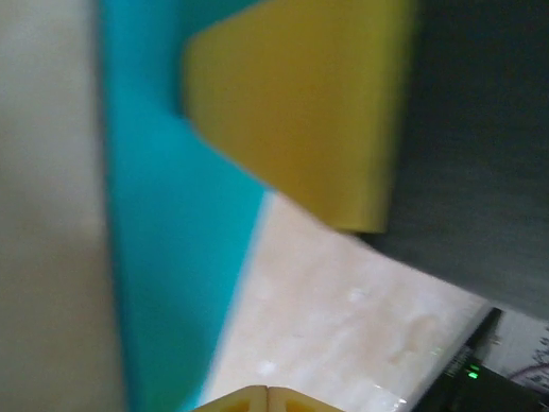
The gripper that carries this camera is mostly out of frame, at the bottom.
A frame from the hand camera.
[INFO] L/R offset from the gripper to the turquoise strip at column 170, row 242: left: 1.9 cm
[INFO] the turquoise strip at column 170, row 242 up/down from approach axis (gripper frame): up: 3.8 cm
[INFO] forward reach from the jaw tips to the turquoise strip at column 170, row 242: 0.6 cm
